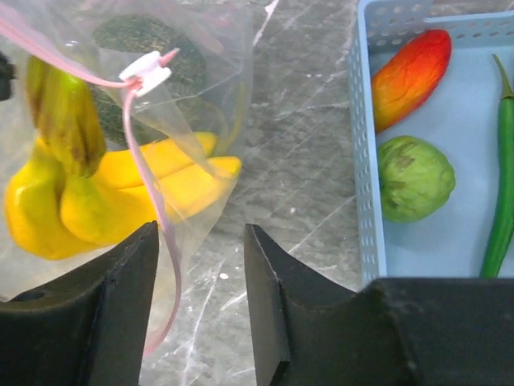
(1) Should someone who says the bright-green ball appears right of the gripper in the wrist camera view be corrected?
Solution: No
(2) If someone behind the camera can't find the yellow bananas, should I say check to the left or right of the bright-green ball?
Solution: Left
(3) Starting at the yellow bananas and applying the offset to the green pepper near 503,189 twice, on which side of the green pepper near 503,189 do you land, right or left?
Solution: Right
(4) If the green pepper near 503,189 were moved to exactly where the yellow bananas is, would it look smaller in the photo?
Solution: No
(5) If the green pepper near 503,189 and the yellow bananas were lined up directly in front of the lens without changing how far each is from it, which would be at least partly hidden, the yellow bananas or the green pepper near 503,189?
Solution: The green pepper
